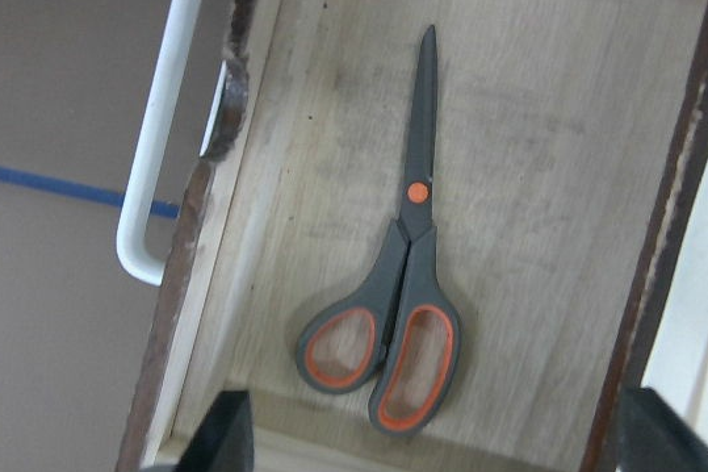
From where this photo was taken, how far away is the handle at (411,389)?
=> Estimated at 0.29 metres.
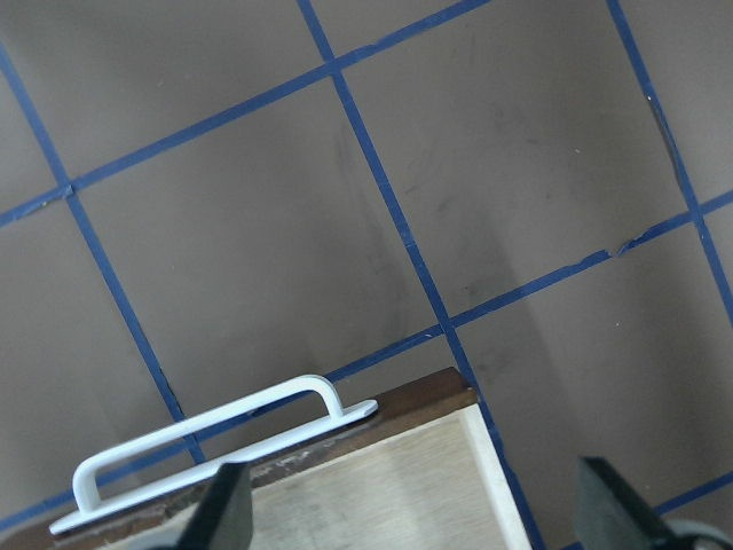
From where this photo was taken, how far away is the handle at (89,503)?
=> Estimated at 0.30 metres.
